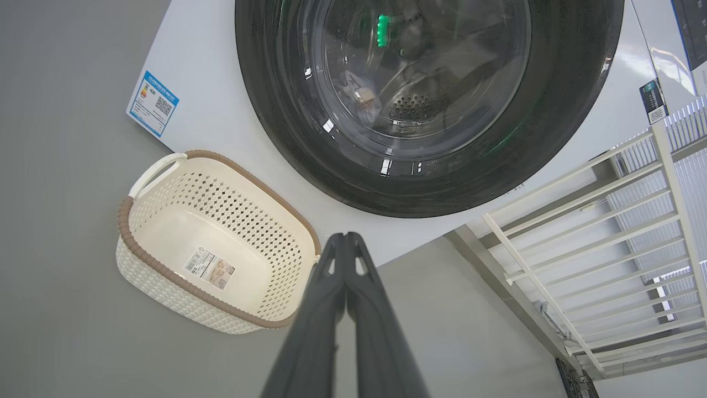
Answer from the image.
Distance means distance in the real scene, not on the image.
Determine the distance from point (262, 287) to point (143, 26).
67.7 centimetres.
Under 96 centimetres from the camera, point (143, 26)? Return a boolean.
True
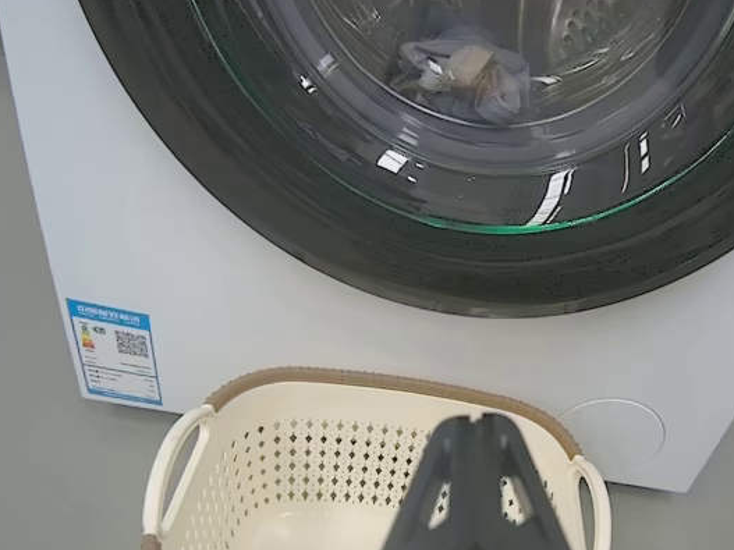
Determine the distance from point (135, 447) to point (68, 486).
5.9 centimetres.
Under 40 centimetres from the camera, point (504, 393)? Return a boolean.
False
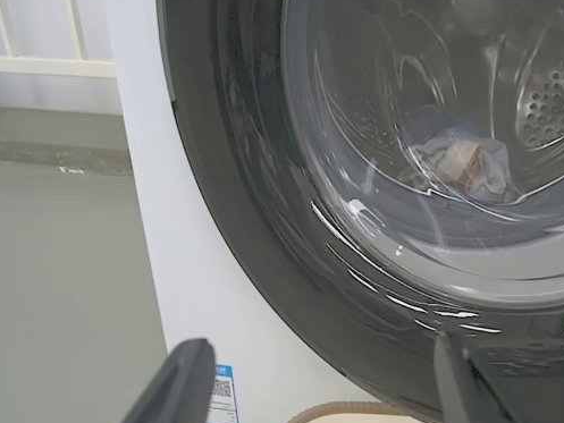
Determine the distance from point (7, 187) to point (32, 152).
9.0 centimetres.
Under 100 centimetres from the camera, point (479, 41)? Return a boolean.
True
